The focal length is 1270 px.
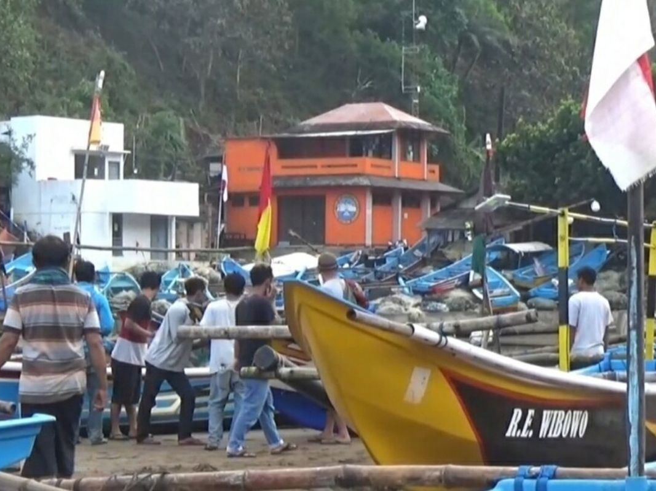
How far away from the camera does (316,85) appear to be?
6406 cm

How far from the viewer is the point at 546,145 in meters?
42.7

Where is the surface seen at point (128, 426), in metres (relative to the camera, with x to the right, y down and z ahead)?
(-2.00, 1.82, 12.71)

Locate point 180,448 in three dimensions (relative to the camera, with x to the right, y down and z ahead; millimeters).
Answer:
(-1372, 1889, 11760)

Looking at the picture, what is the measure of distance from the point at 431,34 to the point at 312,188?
16.1m

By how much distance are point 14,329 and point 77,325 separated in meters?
0.39

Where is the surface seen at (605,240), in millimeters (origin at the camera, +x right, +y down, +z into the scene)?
(2528, -48, 11550)

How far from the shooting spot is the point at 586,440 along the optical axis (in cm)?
866

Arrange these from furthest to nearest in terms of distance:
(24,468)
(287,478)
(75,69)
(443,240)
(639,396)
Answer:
(75,69)
(443,240)
(24,468)
(287,478)
(639,396)

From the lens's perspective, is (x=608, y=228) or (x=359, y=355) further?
(x=608, y=228)

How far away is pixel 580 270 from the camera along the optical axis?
470 inches

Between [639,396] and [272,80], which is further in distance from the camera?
[272,80]

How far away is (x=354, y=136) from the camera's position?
5029 centimetres

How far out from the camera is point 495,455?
27.9 feet

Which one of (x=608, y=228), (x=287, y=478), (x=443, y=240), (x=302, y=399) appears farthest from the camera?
(x=443, y=240)

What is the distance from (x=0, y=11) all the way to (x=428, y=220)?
57.5 feet

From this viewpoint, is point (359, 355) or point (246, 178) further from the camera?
point (246, 178)

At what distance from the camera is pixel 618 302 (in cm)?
3169

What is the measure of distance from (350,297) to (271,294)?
2.48 feet

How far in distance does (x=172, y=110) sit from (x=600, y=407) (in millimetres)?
51236

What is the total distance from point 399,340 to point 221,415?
4.13 meters

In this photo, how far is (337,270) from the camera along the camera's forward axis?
12.3m

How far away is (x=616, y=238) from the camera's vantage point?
39.8ft
